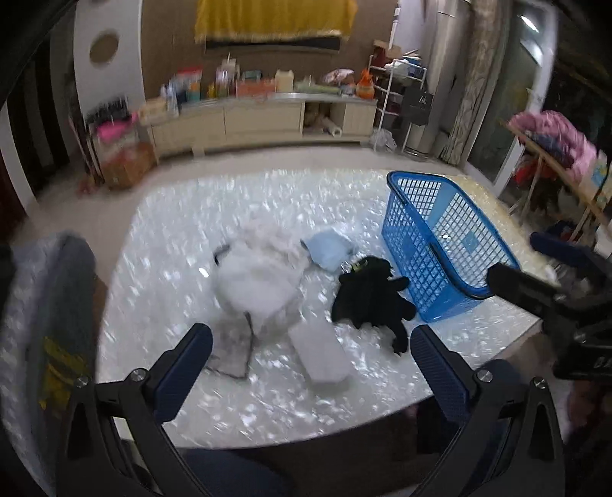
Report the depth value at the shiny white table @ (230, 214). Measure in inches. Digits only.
18.7

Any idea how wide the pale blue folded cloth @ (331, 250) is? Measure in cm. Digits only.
8.0

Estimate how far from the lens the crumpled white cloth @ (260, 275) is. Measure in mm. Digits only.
339

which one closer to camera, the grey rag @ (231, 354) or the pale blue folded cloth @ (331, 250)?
grey rag

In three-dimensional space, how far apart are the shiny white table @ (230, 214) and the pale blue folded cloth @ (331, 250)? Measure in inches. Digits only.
9.1

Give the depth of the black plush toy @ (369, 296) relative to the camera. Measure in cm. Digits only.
32.6

